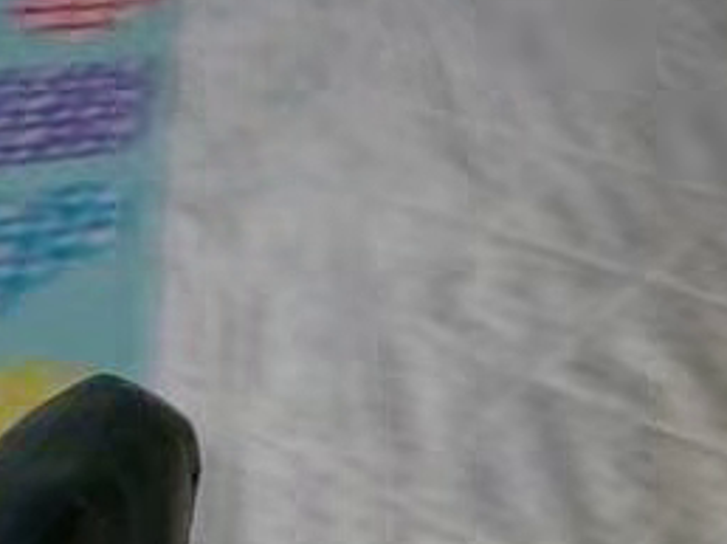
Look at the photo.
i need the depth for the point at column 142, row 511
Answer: 0.087 metres.
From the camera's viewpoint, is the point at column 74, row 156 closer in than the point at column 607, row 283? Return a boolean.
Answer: False
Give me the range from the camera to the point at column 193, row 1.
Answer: 0.930 metres.
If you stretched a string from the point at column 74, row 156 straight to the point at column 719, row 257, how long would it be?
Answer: 0.400 metres.
